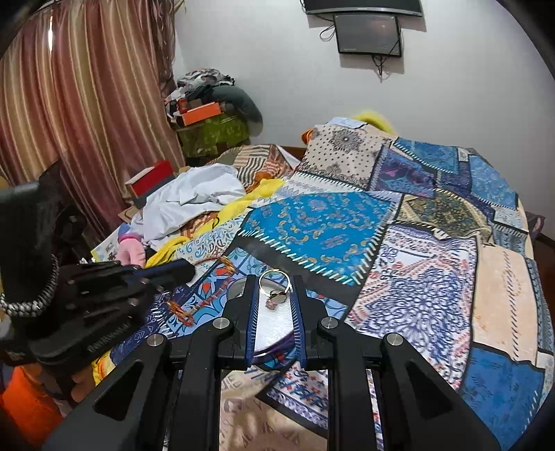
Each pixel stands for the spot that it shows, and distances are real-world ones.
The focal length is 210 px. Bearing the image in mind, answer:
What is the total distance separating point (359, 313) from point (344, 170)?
17.06 inches

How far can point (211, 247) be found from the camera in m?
0.379

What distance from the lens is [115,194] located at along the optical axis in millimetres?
1341

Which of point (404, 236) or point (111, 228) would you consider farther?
point (111, 228)

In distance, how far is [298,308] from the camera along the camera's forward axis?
90 millimetres

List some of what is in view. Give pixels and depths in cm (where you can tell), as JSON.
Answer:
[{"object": "thin silver ring", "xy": [275, 282]}, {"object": "small pink-stone ring", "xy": [271, 304]}, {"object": "tray", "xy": [274, 323], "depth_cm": 21.4}]

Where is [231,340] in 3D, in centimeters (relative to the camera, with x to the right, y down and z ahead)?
(-1.5, 4.1, 7.2)

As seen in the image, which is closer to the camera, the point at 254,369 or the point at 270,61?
the point at 254,369

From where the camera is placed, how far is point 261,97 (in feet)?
4.887

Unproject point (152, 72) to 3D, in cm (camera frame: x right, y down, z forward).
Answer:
(-101.3, -135.4, 125.8)

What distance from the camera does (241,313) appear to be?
87 mm

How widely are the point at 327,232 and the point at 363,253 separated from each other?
0.072 m

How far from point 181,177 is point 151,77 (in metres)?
1.292

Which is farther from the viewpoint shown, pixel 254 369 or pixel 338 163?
pixel 338 163

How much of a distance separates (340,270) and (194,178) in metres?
0.786

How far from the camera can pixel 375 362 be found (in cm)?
6.1

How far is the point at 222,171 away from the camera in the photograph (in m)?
0.978

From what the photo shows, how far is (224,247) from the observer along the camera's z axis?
36.9cm
